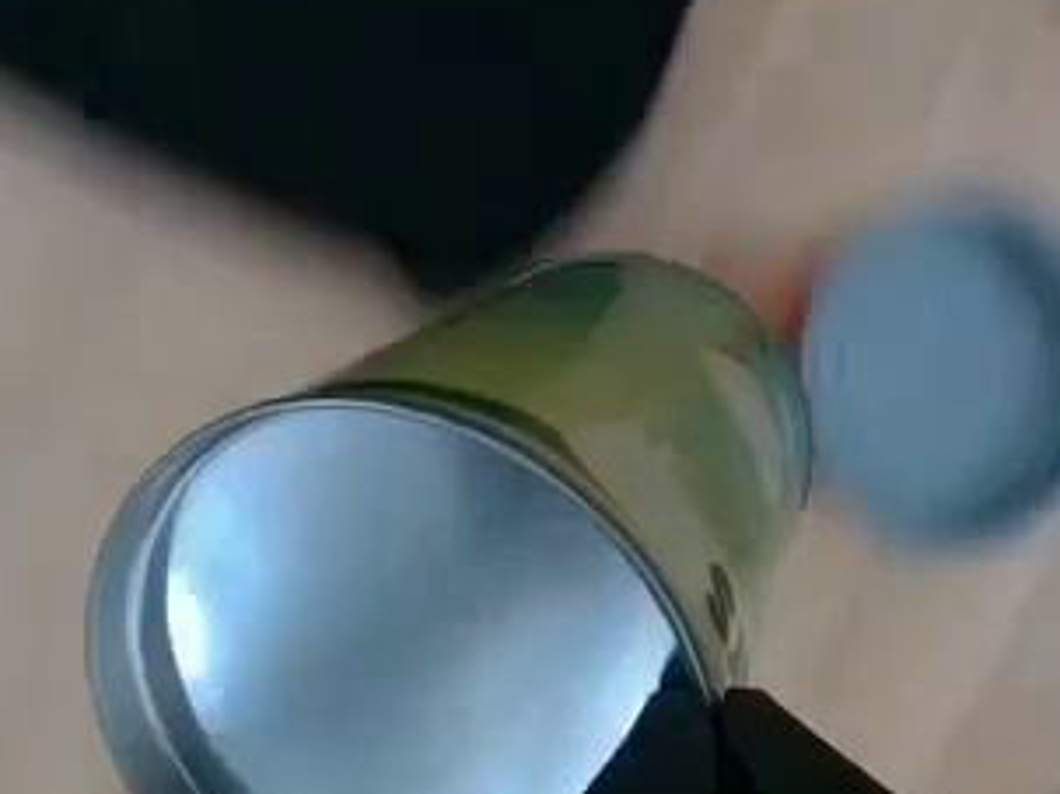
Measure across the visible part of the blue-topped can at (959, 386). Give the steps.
True size ≈ 6.3 cm
Opposite edges: (934, 200), (981, 539)
Size in the image = √((981 − 934)² + (539 − 200)²) = 342 px
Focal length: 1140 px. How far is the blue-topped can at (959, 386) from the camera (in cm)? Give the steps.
Distance from the camera = focal length × true size / size in the image = 1140 × 6.3 / 342 = 21.0 cm
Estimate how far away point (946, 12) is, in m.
0.28
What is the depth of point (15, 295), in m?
0.24
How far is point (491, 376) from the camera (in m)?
0.12
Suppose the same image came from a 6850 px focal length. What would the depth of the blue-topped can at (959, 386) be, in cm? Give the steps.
Distance from the camera = focal length × true size / size in the image = 6850 × 6.3 / 342 = 126.2 cm
